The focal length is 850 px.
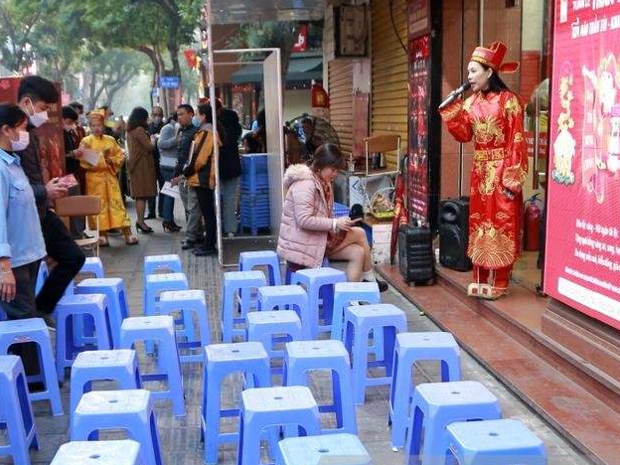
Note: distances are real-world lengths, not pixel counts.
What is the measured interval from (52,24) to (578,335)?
31.6m

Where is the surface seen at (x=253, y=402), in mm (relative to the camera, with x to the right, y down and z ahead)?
(-241, 733, 3603)

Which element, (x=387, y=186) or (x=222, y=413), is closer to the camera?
(x=222, y=413)

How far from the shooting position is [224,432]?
476cm

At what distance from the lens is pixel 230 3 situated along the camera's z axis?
15064 mm

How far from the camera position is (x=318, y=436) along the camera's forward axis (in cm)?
328

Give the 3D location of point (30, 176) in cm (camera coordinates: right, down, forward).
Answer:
(-189, -38, 570)

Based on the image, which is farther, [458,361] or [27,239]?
[27,239]

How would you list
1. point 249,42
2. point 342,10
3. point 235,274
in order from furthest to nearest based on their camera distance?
point 249,42 → point 342,10 → point 235,274

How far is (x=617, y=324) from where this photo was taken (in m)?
4.83

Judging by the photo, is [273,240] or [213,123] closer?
[213,123]

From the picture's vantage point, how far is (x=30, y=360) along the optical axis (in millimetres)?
5344

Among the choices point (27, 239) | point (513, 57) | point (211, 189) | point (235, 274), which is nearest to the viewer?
point (27, 239)

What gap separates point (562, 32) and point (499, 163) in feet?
4.73

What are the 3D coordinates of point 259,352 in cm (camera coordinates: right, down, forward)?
(-26, 62, 438)

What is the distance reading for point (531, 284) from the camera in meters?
7.43

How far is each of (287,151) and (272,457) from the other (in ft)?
29.4

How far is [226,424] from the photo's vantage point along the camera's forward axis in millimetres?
4931

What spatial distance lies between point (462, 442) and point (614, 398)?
6.47 ft

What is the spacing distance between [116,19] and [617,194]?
842 inches

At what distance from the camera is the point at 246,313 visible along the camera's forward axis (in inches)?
226

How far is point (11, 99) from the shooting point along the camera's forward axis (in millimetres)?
7634

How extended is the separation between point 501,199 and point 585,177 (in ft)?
5.05
